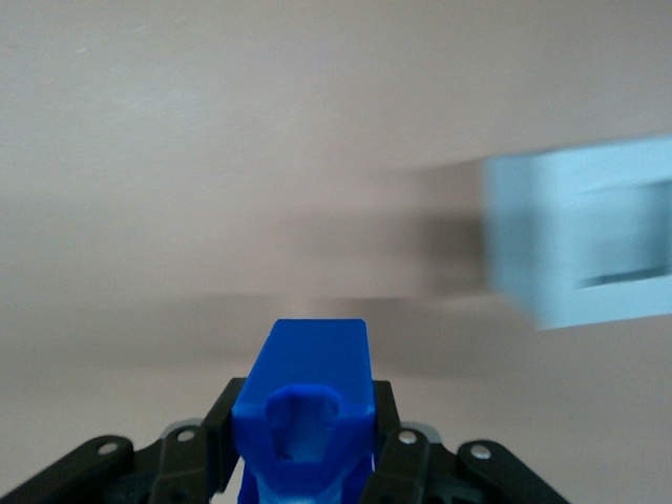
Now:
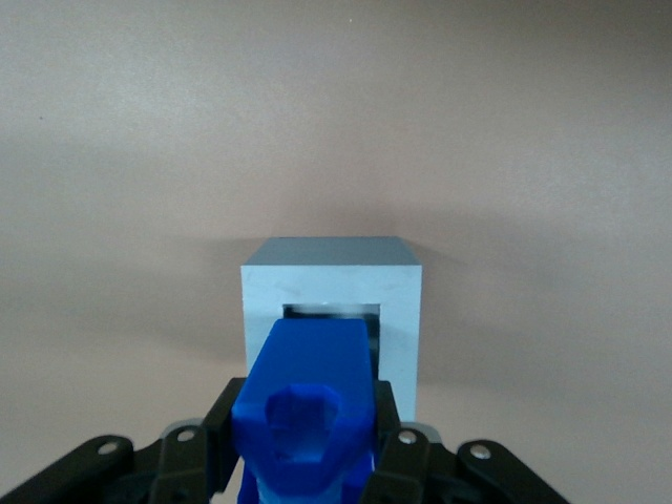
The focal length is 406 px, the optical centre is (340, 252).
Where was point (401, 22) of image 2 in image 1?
out of view
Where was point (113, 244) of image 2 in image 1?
[306, 188]
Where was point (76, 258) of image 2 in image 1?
[268, 208]
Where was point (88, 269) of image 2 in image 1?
[281, 217]
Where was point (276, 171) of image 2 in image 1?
[469, 94]
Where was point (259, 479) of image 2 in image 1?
on the gripper
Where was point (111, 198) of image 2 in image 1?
[303, 141]
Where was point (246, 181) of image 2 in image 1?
[439, 108]
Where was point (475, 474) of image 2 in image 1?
on the gripper
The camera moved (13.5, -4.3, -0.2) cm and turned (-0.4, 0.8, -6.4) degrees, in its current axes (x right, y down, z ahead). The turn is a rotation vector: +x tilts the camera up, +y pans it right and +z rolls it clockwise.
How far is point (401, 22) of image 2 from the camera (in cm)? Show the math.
Same point in image 1: out of view, so can't triangulate
Depth: about 25.1 cm
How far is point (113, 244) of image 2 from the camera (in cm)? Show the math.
Same point in image 1: (306, 188)
Lens distortion: small
Corrected for the turn = (306, 188) rotated by (0.4, -0.8, 6.4) degrees = (308, 181)
Parallax in x = 308 - 113 = 195 px
Pixels from centre = 308 - 340 = -32 px
Depth = (focal length * move right - pixels from centre * move ahead) / parallax = (406 * 13.5 - (-32) * (-0.2)) / 195 = (5481 - 6.4) / 195 = 5474.6 / 195 = 28.1 cm
